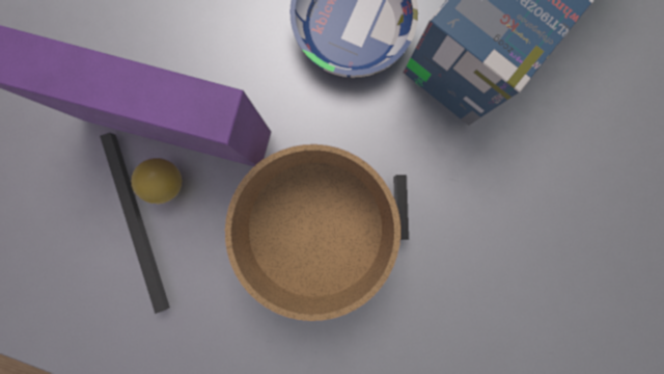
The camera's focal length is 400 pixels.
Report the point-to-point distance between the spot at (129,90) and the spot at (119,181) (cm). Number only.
14.7
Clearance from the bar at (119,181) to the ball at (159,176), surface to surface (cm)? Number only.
1.3
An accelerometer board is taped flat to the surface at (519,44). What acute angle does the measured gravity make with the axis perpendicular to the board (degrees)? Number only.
0
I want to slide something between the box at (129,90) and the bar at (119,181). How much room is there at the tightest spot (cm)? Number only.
0.5
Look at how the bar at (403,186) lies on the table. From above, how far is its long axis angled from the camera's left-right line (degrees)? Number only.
89
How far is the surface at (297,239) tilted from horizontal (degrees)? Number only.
0
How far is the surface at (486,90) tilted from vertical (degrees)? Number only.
0
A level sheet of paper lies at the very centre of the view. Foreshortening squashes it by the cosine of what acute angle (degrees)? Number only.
4
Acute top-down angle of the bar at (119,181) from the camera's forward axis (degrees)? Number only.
24
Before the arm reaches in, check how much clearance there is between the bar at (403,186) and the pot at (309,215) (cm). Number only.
0.8
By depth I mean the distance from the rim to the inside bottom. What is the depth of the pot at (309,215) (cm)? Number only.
6.0
